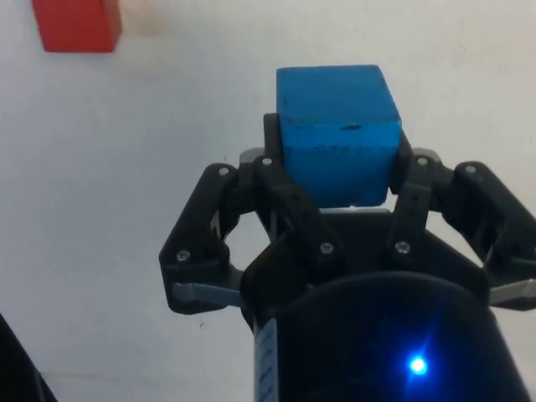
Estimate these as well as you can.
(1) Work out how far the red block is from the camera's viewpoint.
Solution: ~35.5 cm
